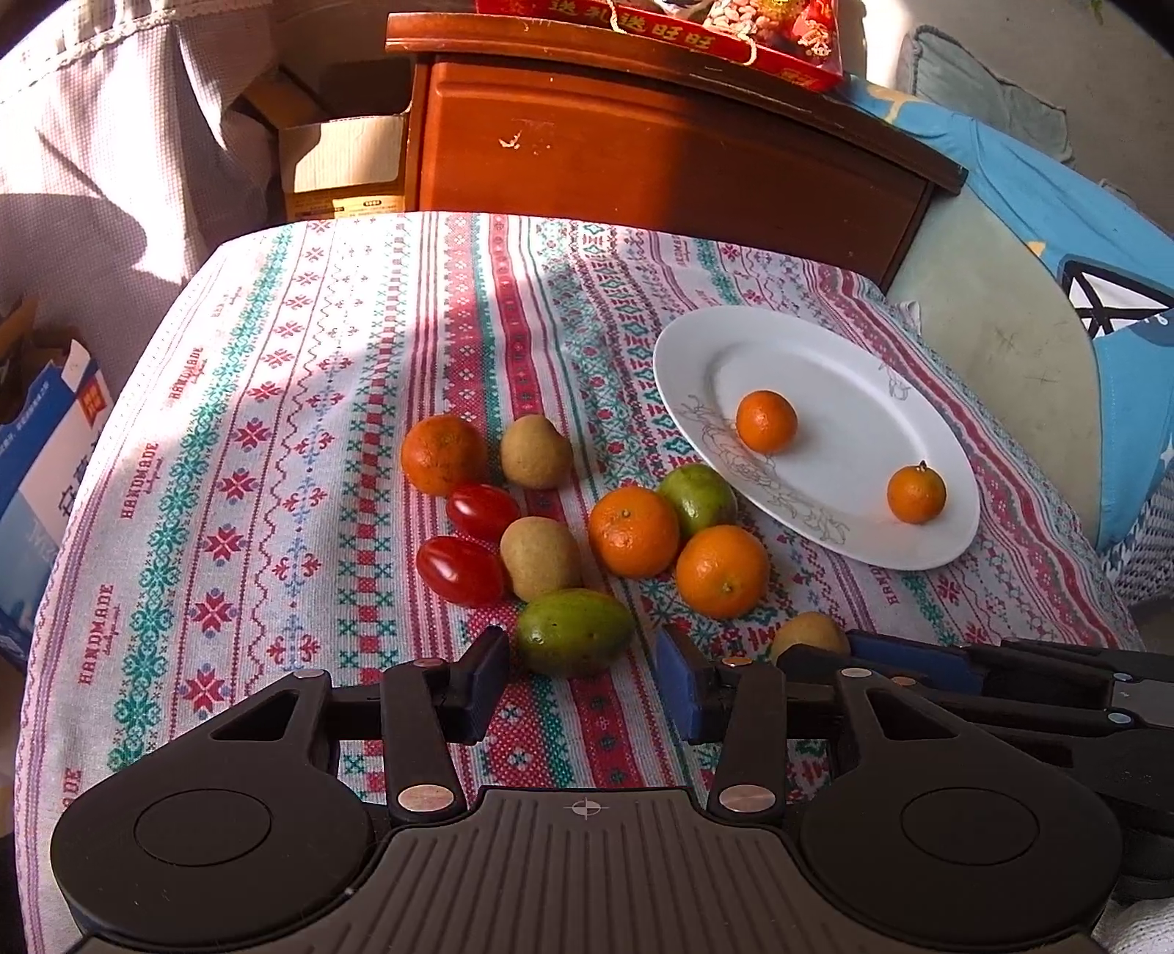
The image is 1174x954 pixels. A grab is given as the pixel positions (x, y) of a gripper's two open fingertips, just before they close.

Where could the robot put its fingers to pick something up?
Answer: [[404, 546], [646, 650]]

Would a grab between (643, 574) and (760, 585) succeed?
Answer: No

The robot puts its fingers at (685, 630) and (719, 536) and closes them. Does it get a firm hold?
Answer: Yes

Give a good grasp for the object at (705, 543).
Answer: [[588, 490], [770, 630]]

